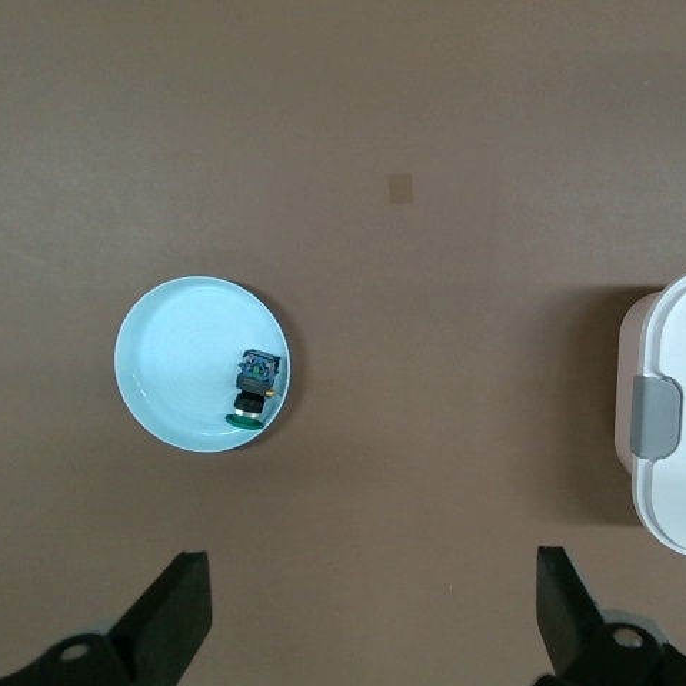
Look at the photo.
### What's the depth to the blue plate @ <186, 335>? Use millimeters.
About 584 millimeters.

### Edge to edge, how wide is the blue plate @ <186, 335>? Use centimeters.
About 18.2 centimeters.

